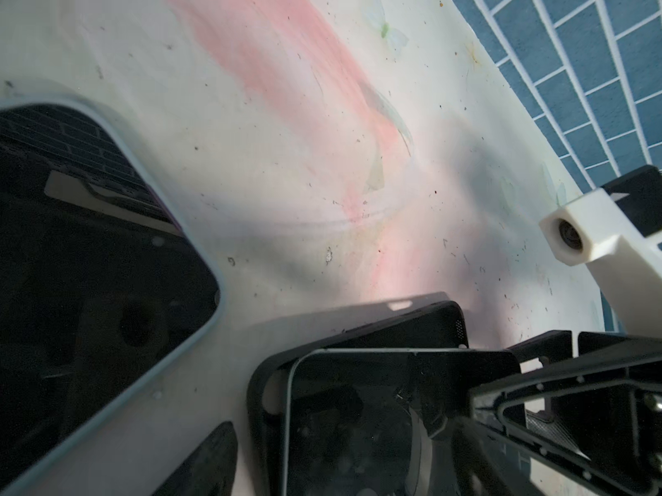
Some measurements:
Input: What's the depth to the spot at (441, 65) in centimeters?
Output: 25.3
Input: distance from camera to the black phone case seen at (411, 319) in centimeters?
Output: 15.6
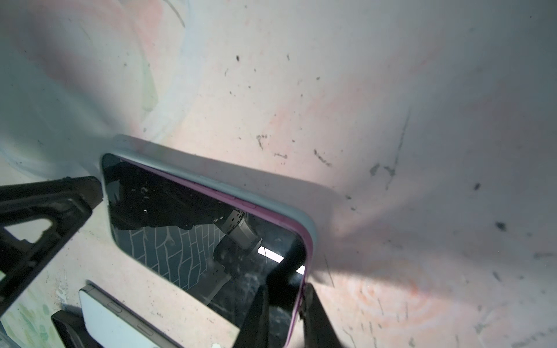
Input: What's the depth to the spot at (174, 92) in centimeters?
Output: 10.8
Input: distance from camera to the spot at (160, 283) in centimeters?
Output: 16.2
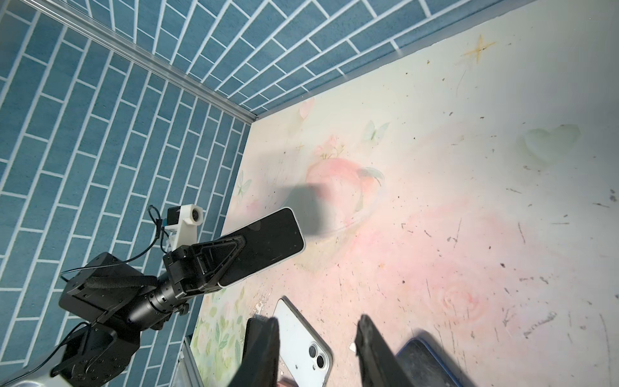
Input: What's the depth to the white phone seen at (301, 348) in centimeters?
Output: 33.7
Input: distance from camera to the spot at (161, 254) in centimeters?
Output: 65.6
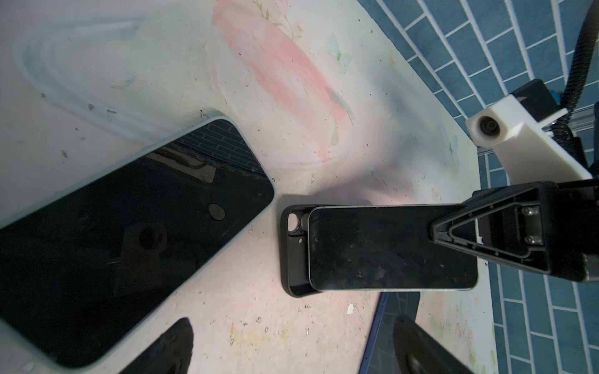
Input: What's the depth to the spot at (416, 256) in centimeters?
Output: 17.3
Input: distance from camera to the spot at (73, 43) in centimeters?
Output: 12.0
